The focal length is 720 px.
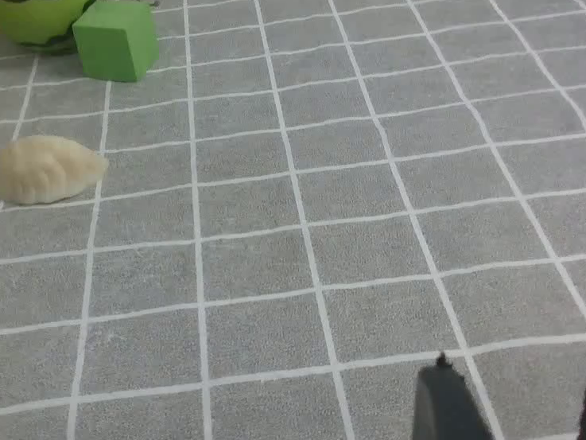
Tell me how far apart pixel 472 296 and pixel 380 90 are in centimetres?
15.2

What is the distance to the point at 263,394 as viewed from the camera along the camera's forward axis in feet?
0.843

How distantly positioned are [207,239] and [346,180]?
7.3 cm

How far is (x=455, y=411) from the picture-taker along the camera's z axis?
0.317 feet

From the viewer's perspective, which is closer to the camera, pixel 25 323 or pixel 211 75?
pixel 25 323

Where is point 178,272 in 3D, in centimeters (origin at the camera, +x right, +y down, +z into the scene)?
(-4.9, 2.2, 30.5)

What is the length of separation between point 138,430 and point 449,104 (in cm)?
23.4

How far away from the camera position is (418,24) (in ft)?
1.472

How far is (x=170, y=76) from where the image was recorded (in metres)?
0.424

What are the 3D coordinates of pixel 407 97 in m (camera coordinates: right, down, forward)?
(0.060, -0.065, 0.393)

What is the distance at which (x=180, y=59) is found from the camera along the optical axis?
0.438 meters

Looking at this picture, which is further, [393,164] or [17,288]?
[393,164]

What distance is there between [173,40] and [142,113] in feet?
0.265

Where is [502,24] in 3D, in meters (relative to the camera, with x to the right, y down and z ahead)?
(0.122, -0.115, 0.441)

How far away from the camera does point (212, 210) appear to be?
333mm

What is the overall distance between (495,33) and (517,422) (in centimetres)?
26.2

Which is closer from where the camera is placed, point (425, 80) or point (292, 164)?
point (292, 164)

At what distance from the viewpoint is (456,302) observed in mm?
284

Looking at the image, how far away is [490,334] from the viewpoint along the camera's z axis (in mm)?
272

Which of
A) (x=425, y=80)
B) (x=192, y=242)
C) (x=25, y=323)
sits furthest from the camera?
(x=425, y=80)

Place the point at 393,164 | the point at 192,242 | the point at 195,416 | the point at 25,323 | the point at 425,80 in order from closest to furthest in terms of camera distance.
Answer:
the point at 195,416, the point at 25,323, the point at 192,242, the point at 393,164, the point at 425,80

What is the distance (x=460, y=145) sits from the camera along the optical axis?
0.358 meters

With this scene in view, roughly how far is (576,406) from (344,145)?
0.168 meters
